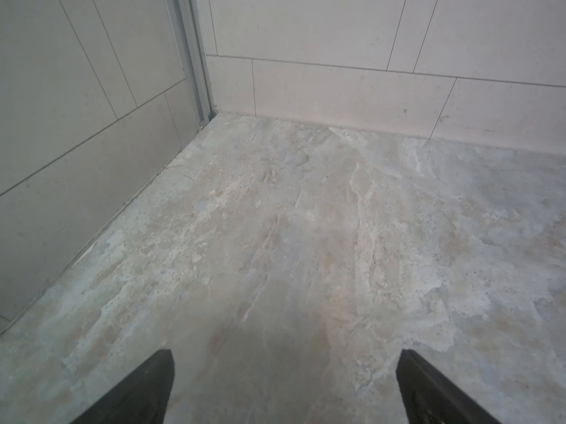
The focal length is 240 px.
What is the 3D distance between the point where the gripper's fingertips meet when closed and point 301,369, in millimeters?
73

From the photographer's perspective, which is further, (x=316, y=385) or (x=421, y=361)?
(x=316, y=385)

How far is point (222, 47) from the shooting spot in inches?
15.37

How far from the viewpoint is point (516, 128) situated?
352mm

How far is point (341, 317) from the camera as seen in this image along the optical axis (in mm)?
175

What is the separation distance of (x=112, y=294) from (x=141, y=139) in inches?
8.12

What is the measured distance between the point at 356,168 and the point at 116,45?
30.8 cm

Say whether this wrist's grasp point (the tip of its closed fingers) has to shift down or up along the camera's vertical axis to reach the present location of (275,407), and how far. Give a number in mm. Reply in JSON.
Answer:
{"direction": "down", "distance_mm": 55}

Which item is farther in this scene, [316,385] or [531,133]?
[531,133]

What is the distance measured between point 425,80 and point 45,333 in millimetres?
493

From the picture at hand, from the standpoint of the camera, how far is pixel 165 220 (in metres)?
0.25

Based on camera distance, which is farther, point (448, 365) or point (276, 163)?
point (276, 163)

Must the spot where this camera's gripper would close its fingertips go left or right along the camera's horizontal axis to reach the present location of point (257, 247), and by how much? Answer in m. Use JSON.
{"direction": "left", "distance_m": 0.026}

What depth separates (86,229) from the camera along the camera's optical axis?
0.26 metres

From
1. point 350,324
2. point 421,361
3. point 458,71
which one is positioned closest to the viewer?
point 421,361

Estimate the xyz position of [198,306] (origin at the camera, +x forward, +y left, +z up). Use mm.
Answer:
(182, 65, -69)

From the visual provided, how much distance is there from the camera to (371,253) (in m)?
0.21

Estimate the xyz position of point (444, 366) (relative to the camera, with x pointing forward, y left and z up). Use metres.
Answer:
(0.151, -0.108, -0.096)

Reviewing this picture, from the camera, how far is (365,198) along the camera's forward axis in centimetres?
26.6

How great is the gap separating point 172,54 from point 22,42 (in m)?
0.18

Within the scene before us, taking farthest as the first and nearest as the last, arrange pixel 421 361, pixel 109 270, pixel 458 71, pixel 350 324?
pixel 458 71 → pixel 109 270 → pixel 350 324 → pixel 421 361

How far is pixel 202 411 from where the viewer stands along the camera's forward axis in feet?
0.45

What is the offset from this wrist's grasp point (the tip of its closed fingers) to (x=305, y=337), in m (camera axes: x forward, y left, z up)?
(0.072, -0.014, -0.029)

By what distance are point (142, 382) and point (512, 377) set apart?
0.21m

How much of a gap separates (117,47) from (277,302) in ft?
1.04

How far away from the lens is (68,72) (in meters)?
0.23

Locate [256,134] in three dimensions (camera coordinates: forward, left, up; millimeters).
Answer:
(373, 40, 112)
